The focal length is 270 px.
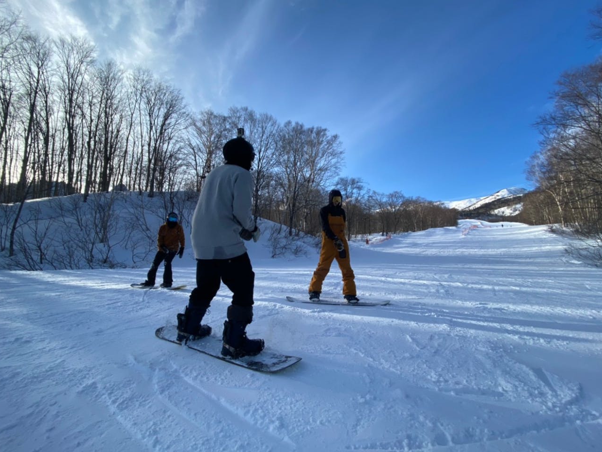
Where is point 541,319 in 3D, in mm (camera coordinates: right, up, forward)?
(2945, -1150, 3373)

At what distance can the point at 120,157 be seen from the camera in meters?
26.5

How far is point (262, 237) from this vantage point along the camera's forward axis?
18.9 meters

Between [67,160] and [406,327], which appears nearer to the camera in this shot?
[406,327]

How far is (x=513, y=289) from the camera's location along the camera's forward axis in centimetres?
537

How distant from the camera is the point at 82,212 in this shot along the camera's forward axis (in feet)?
55.1

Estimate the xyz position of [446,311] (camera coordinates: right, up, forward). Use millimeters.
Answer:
(1949, -1155, 3674)

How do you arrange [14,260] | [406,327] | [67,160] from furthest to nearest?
[67,160] > [14,260] > [406,327]

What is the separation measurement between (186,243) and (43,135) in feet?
60.5

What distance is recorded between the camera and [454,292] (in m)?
4.98

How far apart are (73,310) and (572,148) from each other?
15.3m

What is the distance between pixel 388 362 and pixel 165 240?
517 cm

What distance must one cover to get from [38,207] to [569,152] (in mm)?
24940

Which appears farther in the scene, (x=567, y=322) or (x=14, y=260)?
(x=14, y=260)

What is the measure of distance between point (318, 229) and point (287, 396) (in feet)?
80.0

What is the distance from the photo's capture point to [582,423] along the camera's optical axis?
58.5 inches

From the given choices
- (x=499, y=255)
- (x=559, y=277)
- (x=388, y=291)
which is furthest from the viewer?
(x=499, y=255)

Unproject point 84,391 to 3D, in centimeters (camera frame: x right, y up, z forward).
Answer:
(-134, -102, 164)

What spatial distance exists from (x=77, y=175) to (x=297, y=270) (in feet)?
91.4

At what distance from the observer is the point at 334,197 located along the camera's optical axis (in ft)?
15.5

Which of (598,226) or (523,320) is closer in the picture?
(523,320)

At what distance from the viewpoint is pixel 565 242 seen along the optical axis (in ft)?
54.2

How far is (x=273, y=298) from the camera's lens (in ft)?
14.4
